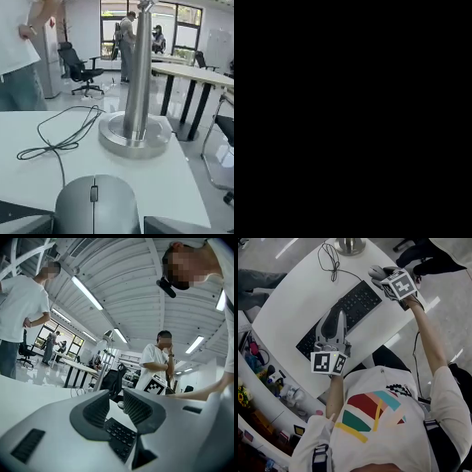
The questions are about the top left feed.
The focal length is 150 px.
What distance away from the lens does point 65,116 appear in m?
0.391

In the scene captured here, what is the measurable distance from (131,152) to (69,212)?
18.7 centimetres

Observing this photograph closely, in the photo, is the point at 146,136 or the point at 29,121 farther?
the point at 29,121

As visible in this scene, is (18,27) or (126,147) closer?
(126,147)

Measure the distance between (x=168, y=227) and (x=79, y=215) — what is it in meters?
0.053

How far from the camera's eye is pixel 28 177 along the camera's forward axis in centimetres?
20.3

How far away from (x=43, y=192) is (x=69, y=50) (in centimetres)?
319.8

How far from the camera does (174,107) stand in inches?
104.70

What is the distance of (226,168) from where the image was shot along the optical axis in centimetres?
131.2

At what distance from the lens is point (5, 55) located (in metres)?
0.731

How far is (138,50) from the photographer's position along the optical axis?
233 millimetres

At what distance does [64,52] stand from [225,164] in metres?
3.081

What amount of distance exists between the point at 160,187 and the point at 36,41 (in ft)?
9.524

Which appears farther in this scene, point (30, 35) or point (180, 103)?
point (180, 103)

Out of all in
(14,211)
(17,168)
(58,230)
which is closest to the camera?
(58,230)

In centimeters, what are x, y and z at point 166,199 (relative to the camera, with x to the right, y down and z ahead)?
(7.3, 11.5, 19.2)

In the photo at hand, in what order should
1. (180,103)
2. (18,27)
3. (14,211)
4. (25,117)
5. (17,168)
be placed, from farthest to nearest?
(180,103)
(18,27)
(25,117)
(17,168)
(14,211)

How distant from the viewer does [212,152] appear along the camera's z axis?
1.527 metres

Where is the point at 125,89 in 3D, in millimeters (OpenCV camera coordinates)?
(191, -612, 3404)

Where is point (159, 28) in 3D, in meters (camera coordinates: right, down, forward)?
(1.341, -2.788, 4.491)

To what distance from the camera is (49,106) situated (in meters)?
2.476

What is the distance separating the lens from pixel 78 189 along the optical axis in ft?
0.297
